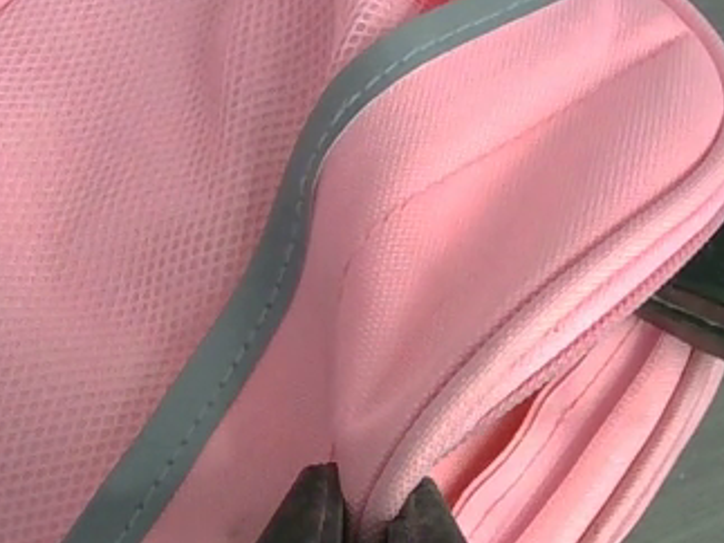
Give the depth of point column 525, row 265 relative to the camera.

The depth is 5.4 in.

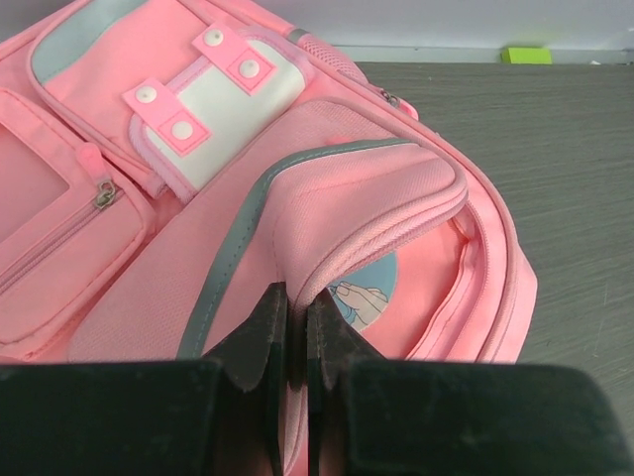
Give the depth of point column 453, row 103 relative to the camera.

The depth is 20.4 in.

